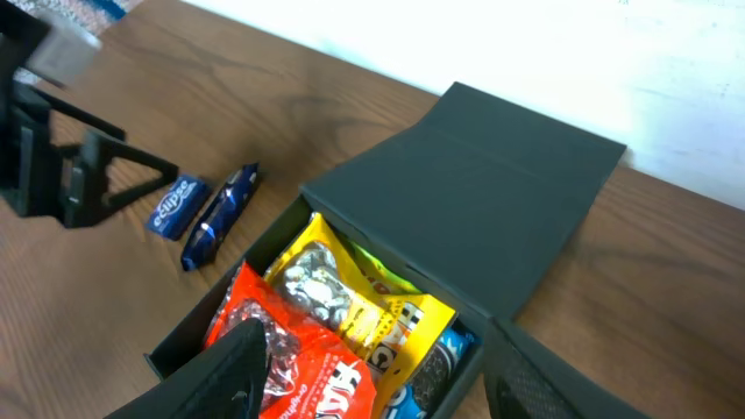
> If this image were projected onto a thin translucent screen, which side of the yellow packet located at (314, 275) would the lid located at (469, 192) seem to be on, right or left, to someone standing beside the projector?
right
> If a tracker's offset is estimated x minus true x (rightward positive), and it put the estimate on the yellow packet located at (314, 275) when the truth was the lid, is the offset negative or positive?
negative
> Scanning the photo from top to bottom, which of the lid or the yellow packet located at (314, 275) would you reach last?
the yellow packet
